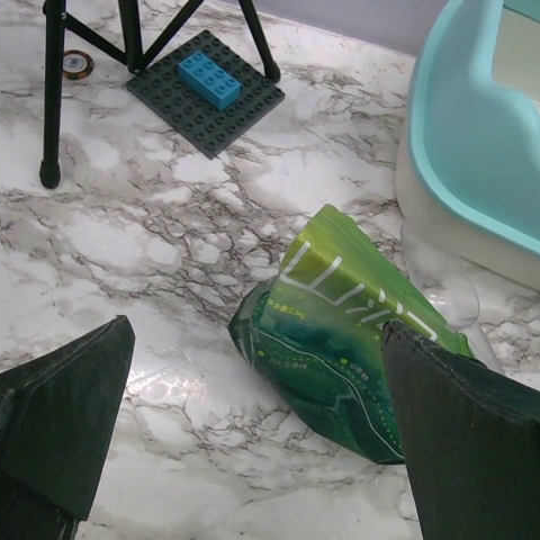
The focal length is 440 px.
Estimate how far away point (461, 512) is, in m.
0.09
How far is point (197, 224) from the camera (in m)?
0.45
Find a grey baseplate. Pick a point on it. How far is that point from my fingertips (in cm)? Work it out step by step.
Where the fingertips would meet: pixel (255, 331), depth ~ 14.9 cm
Grey baseplate: pixel (213, 132), depth ~ 47.8 cm
Ahead = object depth - fingertip depth = 47.8 - 14.9 = 32.9 cm
Right of the fingertips ~ -6.0 cm
Down from the fingertips ~ -17.4 cm
Straight-line distance = sqrt(ahead**2 + right**2 + down**2) = sqrt(32.9**2 + (-6.0)**2 + (-17.4)**2) = 37.7 cm
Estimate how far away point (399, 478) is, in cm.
40.0
